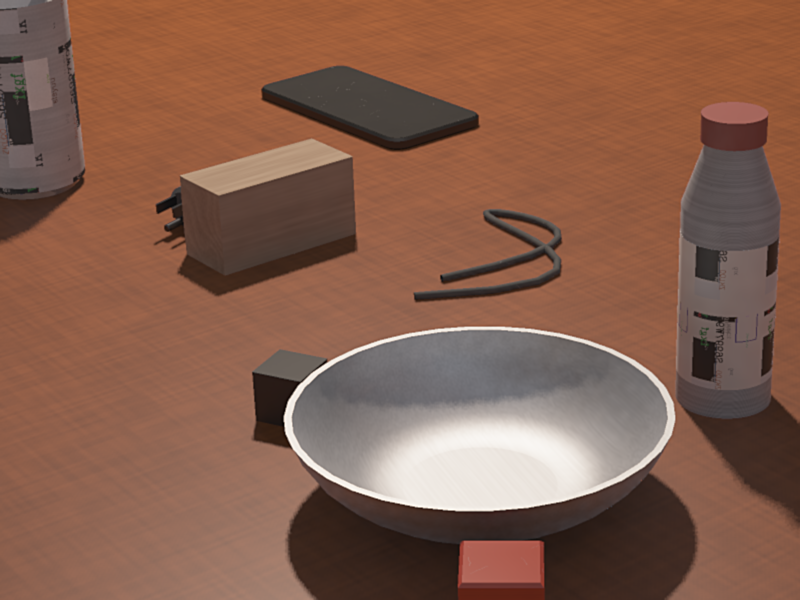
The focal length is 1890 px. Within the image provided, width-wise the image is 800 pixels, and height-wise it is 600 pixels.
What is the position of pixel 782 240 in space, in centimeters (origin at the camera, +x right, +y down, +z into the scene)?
(22.0, -3.4, 108.8)

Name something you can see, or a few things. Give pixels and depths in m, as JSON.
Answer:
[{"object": "bottle", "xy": [728, 268], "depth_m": 0.864}]

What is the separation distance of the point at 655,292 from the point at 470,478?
0.751ft

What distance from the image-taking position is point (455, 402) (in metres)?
0.890

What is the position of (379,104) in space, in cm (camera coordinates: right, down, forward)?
(-1.4, -13.5, 130.7)

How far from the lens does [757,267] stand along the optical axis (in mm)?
865

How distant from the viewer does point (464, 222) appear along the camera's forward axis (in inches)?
44.44

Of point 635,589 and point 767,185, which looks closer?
point 635,589

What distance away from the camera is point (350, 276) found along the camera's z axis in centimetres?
106.2

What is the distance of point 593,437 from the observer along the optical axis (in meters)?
0.859

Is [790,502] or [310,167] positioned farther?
[310,167]

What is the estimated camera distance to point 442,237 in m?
1.109

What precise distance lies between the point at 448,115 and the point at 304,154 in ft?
0.663

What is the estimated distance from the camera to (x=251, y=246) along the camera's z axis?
1.074 m

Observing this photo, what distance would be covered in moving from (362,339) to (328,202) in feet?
0.449

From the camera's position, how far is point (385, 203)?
3.809ft

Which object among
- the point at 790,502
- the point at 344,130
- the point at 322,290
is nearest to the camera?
the point at 790,502

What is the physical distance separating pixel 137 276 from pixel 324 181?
0.120 meters
